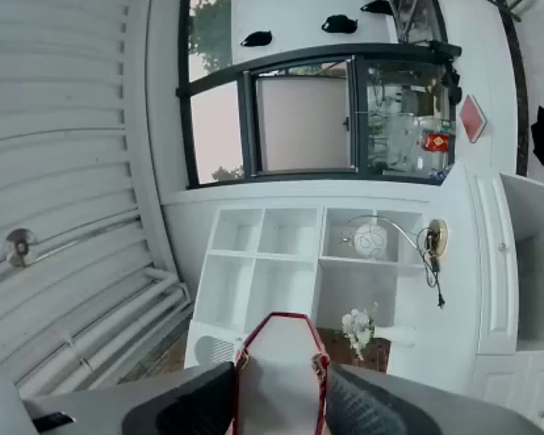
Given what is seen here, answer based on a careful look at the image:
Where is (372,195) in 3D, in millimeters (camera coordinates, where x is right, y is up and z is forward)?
(634, 160, 1207)

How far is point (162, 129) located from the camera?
1.90 meters

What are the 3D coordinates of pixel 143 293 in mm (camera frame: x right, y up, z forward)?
(-1092, -595, 1424)

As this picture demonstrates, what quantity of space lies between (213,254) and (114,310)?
1323mm

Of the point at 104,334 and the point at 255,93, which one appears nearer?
the point at 104,334

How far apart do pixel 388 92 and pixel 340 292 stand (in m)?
1.72

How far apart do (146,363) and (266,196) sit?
170.4 cm

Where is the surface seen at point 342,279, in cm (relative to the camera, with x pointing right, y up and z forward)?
(50.1, -42.4, 130.7)

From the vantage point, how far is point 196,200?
1.75 m

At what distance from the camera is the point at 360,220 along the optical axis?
1146 mm

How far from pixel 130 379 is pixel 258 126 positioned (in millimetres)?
2436

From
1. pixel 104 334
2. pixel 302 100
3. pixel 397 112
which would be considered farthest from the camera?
pixel 302 100

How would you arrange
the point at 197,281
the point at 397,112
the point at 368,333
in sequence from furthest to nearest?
the point at 197,281
the point at 397,112
the point at 368,333

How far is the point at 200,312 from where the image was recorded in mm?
1075

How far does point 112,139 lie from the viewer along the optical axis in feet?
5.60

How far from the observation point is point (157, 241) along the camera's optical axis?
1916 mm

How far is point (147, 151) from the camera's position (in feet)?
6.03

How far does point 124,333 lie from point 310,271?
150.3cm

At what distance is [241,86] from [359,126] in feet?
3.57

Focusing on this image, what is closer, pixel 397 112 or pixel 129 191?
pixel 397 112

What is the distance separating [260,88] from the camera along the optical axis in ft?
6.02

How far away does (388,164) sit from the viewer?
159.7 cm

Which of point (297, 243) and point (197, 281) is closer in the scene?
point (297, 243)
